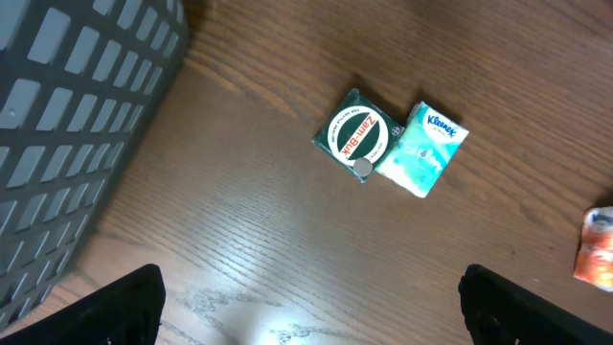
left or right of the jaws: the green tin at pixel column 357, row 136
right
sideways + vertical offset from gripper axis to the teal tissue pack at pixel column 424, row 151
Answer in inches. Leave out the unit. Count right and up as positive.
[+4.1, -1.3]
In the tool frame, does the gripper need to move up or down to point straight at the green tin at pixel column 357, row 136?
down
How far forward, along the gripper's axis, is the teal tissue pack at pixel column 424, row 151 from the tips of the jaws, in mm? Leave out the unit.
189
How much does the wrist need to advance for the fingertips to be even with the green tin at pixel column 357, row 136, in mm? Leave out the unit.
200
